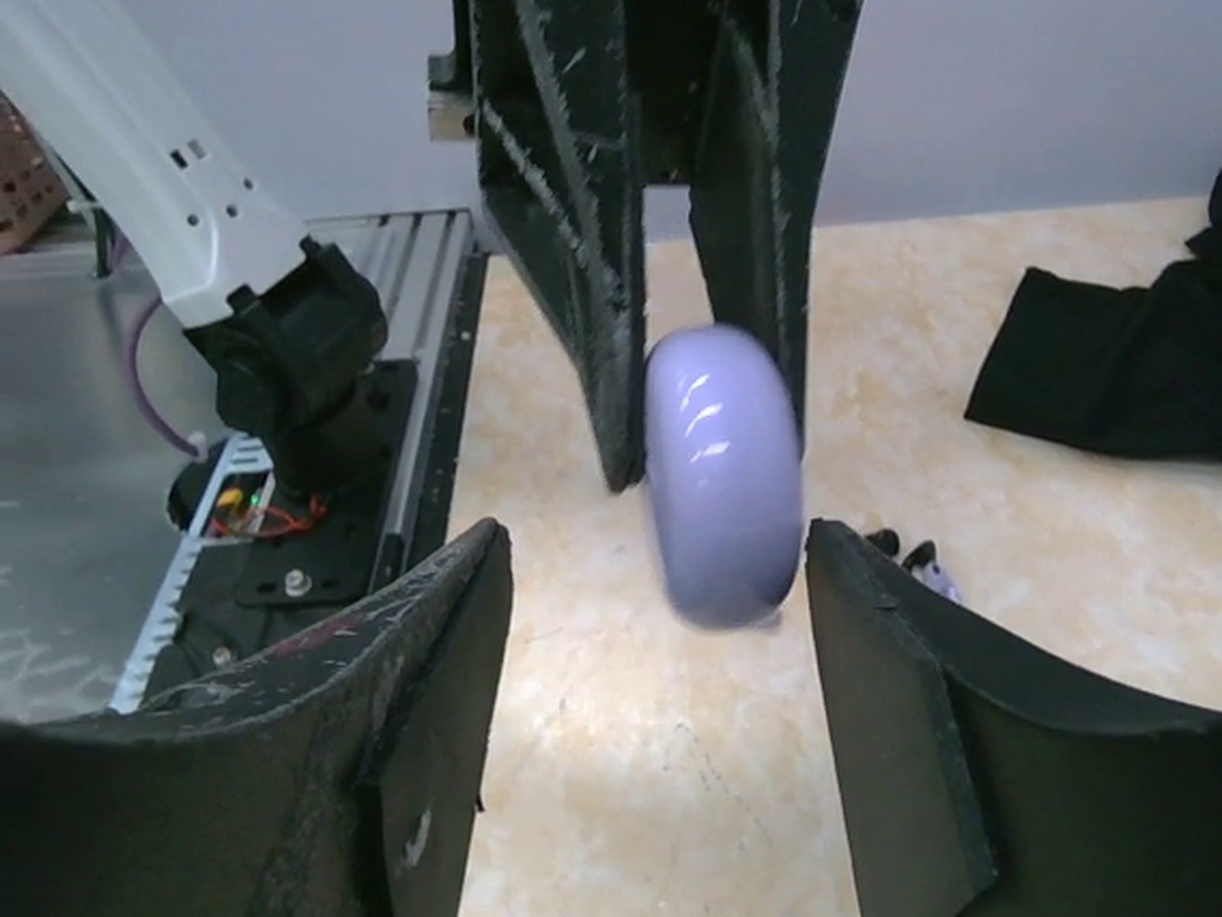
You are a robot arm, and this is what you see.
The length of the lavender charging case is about 4.6 centimetres.
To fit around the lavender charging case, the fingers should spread 2.3 centimetres.
